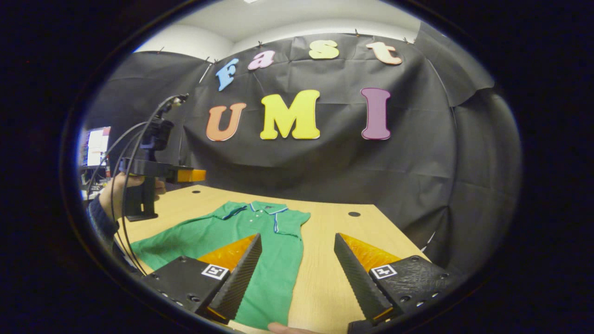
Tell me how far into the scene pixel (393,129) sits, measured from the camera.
approx. 58.2 cm

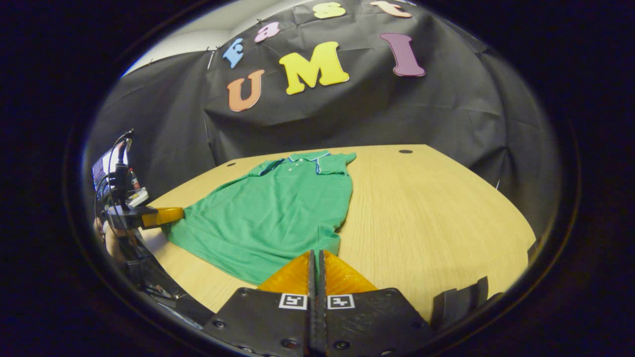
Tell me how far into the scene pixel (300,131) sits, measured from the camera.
approx. 79.2 cm

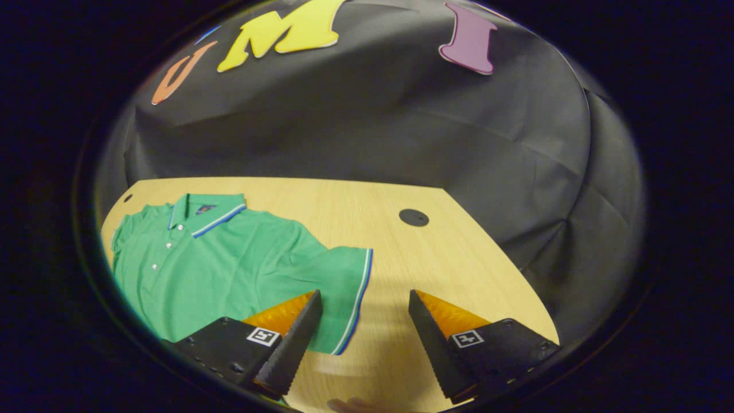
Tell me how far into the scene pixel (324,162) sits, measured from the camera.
approx. 39.9 cm

